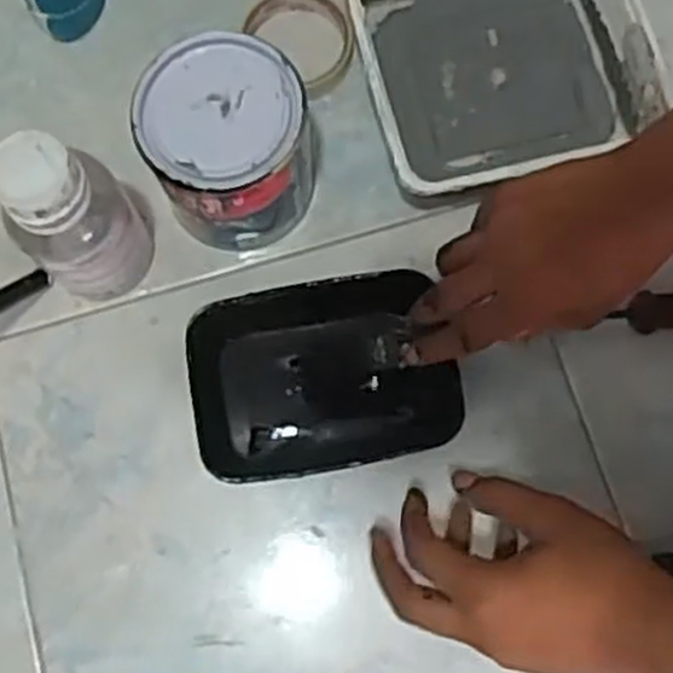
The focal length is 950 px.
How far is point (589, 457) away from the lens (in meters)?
0.663

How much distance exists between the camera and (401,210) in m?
0.693

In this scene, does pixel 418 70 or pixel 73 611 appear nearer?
pixel 73 611

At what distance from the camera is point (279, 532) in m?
0.653

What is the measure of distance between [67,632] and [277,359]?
225 millimetres

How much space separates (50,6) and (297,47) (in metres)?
0.190

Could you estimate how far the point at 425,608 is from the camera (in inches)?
20.10

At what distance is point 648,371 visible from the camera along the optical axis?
668mm

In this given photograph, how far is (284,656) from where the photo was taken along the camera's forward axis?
640 millimetres

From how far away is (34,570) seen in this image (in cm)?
65.3

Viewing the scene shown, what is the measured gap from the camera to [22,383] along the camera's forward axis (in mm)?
676

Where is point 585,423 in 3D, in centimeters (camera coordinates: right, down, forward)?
(17.0, 5.8, 66.6)

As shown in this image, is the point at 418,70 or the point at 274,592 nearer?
the point at 274,592

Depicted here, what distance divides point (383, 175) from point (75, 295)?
0.240 m

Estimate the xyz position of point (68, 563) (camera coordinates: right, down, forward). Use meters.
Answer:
(-0.179, 0.150, 0.650)

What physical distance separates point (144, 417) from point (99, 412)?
0.032 meters

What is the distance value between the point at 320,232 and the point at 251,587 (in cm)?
25.1

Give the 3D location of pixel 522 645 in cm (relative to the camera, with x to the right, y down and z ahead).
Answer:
(9.1, 15.1, 49.0)

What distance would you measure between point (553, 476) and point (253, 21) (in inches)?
15.97

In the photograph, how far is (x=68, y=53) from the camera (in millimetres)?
731
